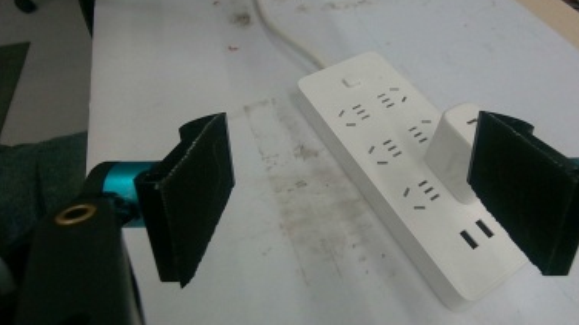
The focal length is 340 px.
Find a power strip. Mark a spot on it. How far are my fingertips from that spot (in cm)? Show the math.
Where the fingertips would meet: at (350, 171), depth ~ 11.2 cm
Power strip: at (387, 134), depth ~ 25.9 cm
Ahead = object depth - fingertip depth = 25.9 - 11.2 = 14.7 cm
Right of the fingertips ~ 4.0 cm
Down from the fingertips ~ -2.0 cm
Straight-line distance = sqrt(ahead**2 + right**2 + down**2) = sqrt(14.7**2 + 4.0**2 + (-2.0)**2) = 15.4 cm
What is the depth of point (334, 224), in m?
0.248
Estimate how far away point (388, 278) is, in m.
0.225
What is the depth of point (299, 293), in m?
0.220
